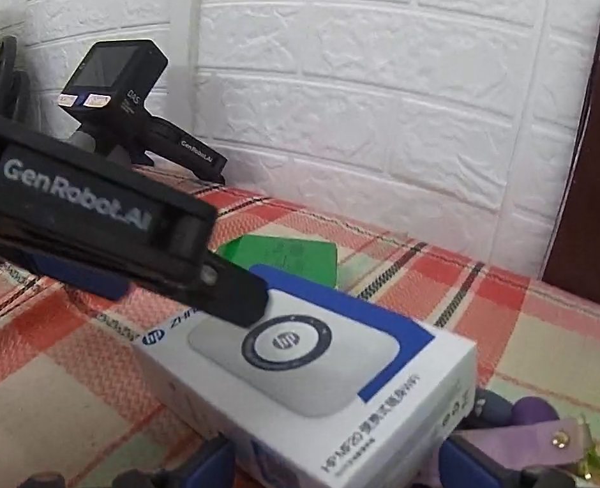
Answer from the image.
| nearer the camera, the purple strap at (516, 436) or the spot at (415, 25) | The purple strap at (516, 436) |
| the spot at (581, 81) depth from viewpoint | 29.7 cm |
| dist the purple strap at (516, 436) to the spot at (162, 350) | 13.9 cm |
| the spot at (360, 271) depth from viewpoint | 31.4 cm |
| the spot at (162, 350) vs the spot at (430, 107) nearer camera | The spot at (162, 350) |
